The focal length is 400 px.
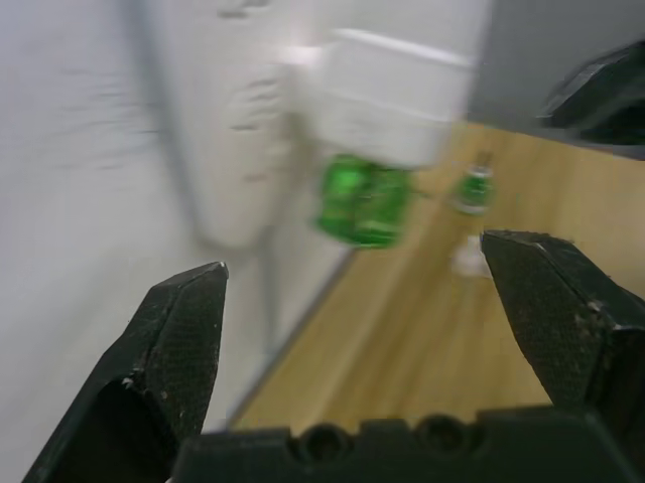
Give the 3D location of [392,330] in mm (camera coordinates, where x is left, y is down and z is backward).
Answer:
(-71, 89, -399)

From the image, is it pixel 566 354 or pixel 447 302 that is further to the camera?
pixel 447 302

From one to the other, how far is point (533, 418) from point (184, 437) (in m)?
0.06

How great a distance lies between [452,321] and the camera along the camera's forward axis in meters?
0.41

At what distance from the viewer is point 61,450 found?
0.183 feet

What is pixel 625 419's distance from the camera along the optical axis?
0.06 metres

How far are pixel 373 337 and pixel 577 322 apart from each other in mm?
334

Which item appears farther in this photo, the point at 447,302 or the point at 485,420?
the point at 447,302

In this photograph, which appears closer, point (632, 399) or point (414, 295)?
point (632, 399)

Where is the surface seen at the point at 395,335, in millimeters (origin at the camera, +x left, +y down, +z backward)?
(-74, 93, -395)

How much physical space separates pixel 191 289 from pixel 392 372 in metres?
0.32

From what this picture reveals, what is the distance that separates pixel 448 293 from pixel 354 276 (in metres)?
0.10

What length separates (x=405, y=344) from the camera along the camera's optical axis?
1.273 feet

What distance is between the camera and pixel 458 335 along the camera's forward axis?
1.297ft

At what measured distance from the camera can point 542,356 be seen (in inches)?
3.07

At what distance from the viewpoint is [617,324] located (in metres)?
0.06

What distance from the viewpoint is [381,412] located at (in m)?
0.34

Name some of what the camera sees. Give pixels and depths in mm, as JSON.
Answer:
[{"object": "wooden table", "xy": [404, 351], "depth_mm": 382}]
